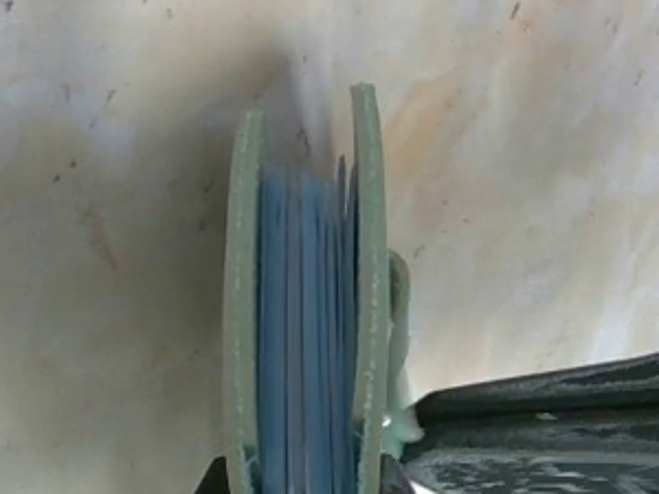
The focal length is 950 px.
[INFO] lens-to-spot at pixel [95, 194] distance: 130 millimeters
[INFO] more distant: the spot at pixel [233, 225] or the spot at pixel [284, 82]: the spot at pixel [284, 82]
[INFO] range to the spot at pixel [58, 3]: 115 millimeters
[INFO] depth reading for the spot at pixel [653, 413]: 154 millimeters
